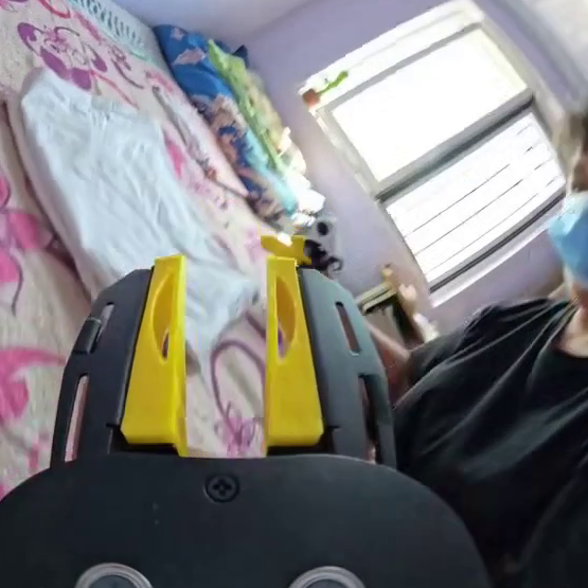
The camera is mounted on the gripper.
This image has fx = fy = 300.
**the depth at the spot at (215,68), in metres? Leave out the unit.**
1.170

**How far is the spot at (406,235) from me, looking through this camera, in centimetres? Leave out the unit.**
189.9

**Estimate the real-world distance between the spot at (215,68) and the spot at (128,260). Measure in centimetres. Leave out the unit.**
141.3

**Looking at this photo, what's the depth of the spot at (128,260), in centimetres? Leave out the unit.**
27.8

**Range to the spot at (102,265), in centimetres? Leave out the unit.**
23.8

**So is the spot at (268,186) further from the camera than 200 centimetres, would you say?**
no

